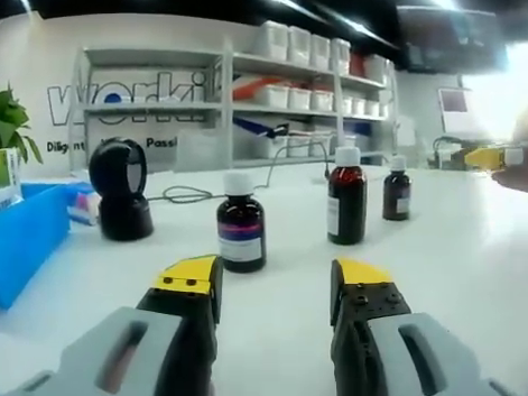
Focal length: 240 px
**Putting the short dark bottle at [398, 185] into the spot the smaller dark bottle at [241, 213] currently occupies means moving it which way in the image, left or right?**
left

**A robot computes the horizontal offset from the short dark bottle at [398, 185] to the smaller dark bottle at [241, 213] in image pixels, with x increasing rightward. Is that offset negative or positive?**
negative

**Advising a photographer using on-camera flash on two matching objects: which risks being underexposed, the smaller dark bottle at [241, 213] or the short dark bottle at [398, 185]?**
the short dark bottle

